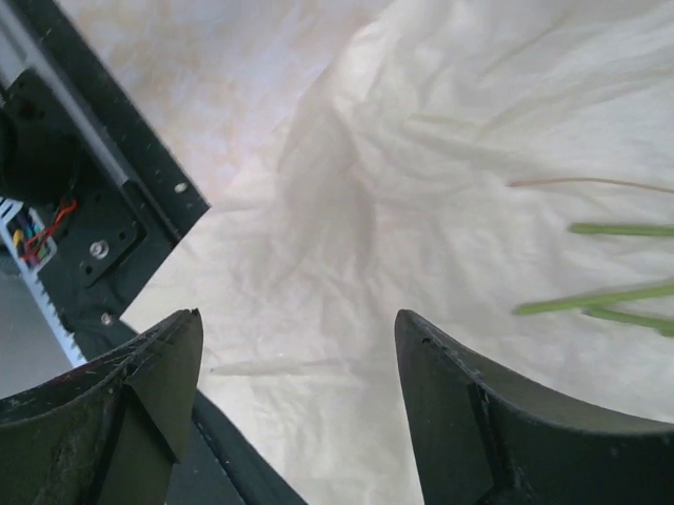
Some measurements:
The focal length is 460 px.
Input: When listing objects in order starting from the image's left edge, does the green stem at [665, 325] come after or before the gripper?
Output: after
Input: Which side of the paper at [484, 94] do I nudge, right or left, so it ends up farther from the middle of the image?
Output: left
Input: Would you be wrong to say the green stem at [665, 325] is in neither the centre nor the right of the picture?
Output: yes
